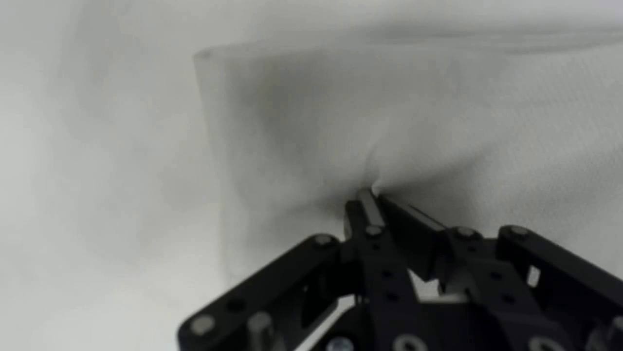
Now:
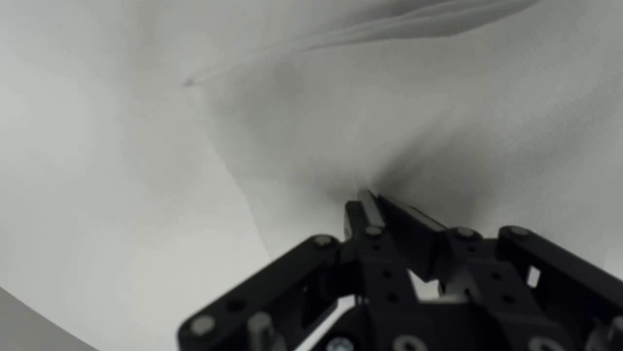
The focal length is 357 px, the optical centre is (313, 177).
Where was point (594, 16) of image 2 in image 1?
out of view
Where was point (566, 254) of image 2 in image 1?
on the gripper
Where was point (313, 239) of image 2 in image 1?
on the gripper
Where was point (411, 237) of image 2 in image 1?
on the gripper
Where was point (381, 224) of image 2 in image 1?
on the gripper
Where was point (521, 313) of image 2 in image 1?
on the gripper
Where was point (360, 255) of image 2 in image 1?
on the gripper
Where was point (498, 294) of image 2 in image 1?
on the gripper
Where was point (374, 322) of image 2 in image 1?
on the gripper
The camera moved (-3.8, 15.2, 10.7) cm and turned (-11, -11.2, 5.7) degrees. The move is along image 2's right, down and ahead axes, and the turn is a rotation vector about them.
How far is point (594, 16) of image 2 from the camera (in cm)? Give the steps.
Same point in image 1: out of view, so can't triangulate
Depth by eye: about 13.6 cm
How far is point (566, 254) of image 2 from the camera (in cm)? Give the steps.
Same point in image 1: it moves with the camera, so can't triangulate
Depth by eye: about 11.6 cm
